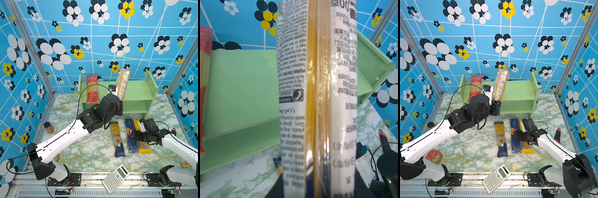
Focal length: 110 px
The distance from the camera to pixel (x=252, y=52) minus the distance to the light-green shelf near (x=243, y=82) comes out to 5.5 cm.
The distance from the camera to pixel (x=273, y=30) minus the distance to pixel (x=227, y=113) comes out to 25.6 cm.
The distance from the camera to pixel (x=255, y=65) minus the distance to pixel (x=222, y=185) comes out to -10.5 cm.
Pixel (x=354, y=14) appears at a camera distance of 6.5 cm.
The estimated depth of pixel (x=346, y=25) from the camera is 6.2 cm.
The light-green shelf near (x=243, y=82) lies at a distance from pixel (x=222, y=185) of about 31.8 cm.
